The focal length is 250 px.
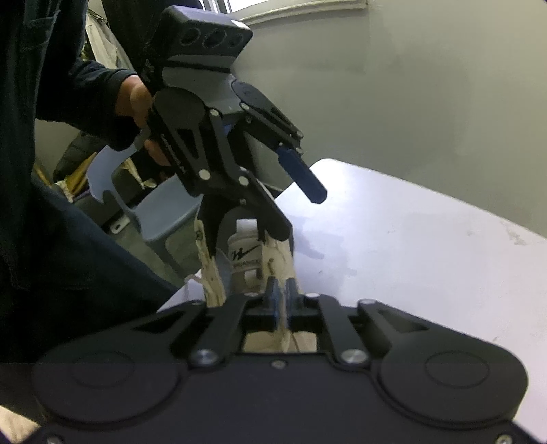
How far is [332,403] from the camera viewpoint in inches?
1.67

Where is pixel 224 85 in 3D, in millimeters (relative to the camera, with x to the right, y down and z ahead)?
(-45, -124, 181)

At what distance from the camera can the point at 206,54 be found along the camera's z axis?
15.3cm

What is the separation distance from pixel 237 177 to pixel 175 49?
0.350ft

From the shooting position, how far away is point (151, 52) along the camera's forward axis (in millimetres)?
130

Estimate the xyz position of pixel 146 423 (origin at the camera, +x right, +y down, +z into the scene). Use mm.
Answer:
(-25, 36, 33)

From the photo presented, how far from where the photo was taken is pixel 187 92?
15.4 cm

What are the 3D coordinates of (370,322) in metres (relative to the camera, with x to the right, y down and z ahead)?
(0.031, 0.029, 0.079)

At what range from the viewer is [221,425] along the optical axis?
3.6 cm

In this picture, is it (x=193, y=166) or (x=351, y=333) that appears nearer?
(x=351, y=333)

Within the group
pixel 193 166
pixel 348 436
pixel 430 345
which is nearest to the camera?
pixel 348 436

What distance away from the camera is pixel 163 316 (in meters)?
0.08

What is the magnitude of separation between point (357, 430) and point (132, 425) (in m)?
0.04

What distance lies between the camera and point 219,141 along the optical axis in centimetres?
15.7

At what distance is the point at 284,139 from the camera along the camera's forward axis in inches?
8.27

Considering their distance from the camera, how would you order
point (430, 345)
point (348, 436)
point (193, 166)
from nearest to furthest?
point (348, 436) < point (430, 345) < point (193, 166)

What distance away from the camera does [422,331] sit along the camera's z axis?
0.211 feet

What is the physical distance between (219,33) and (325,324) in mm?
195

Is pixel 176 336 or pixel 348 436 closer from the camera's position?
pixel 348 436

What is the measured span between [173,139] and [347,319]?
138 millimetres

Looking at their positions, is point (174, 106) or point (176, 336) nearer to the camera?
point (176, 336)

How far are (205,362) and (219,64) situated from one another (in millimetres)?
212

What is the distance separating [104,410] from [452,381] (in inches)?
3.00
